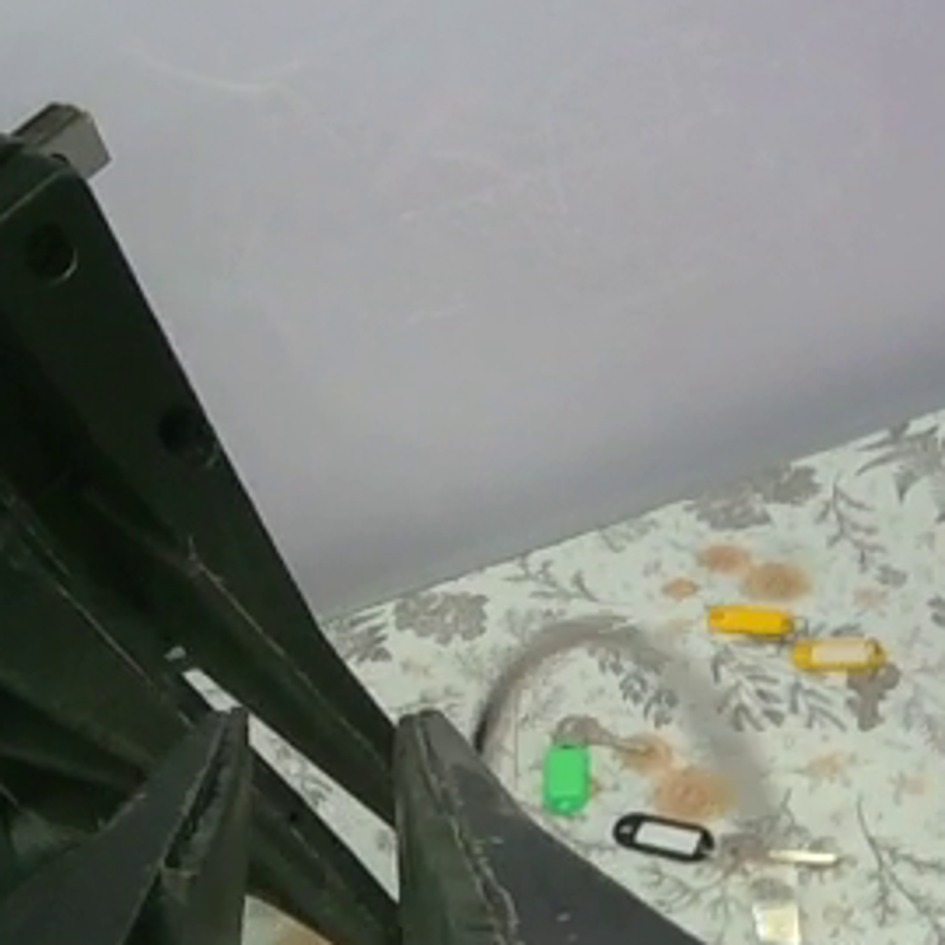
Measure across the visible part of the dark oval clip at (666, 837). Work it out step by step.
Actual size ≈ 4.7 cm
Opposite edges: (614, 827), (713, 847)
Size in the image = √((713 − 614)² + (847 − 827)²) = 101 px
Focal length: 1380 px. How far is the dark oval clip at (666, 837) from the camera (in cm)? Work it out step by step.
Distance from the camera = focal length × actual size / size in the image = 1380 × 4.7 / 101 = 64.2 cm
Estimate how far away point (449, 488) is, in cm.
92.5
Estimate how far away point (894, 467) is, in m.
0.870
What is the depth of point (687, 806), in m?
0.668
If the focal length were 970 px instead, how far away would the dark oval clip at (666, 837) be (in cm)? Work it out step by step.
Distance from the camera = focal length × actual size / size in the image = 970 × 4.7 / 101 = 45.1 cm
